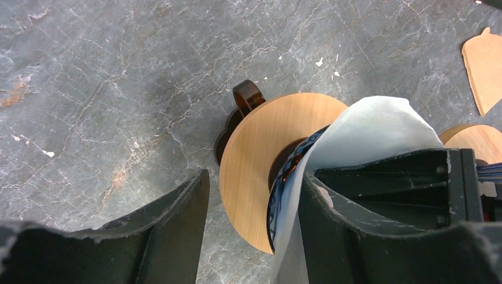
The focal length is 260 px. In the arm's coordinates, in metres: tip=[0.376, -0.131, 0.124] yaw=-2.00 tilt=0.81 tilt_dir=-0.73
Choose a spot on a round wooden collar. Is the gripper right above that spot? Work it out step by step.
Round wooden collar: pixel (260, 154)
Spot straight below the gripper: (242, 167)
Offset right in the image ~ 0.013 m
Offset up in the image ~ 0.008 m
Image right, in the arm's axes = (cos(yaw), sin(yaw)) = (cos(-2.00), sin(-2.00)) = (-0.416, -0.909)
Image up, in the arm's axes = (-sin(yaw), cos(yaw)) = (0.909, -0.416)
Move = offset right * image right + offset up * image up = 0.013 * (-0.416, -0.909) + 0.008 * (0.909, -0.416) = (0.002, -0.015) m
New position = tip + move = (0.376, -0.131) + (0.002, -0.015) = (0.378, -0.146) m
Length of the move = sqrt(0.002**2 + (-0.015)**2) = 0.015 m
Lined up (within 0.02 m)? 0.015 < 0.02, so yes
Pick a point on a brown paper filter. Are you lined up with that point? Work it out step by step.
Brown paper filter: pixel (482, 71)
Spot straight below the gripper: (242, 167)
Offset right in the image ~ 0.374 m
Offset up in the image ~ 0.091 m
Image right, in the arm's axes = (cos(yaw), sin(yaw)) = (cos(-2.00), sin(-2.00)) = (-0.416, -0.909)
Image up, in the arm's axes = (-sin(yaw), cos(yaw)) = (0.909, -0.416)
Move = offset right * image right + offset up * image up = 0.374 * (-0.416, -0.909) + 0.091 * (0.909, -0.416) = (-0.073, -0.378) m
New position = tip + move = (0.376, -0.131) + (-0.073, -0.378) = (0.303, -0.509) m
Length of the move = sqrt((-0.073)**2 + (-0.378)**2) = 0.385 m
Lined up (within 0.02 m)? 0.385 >= 0.02, so no
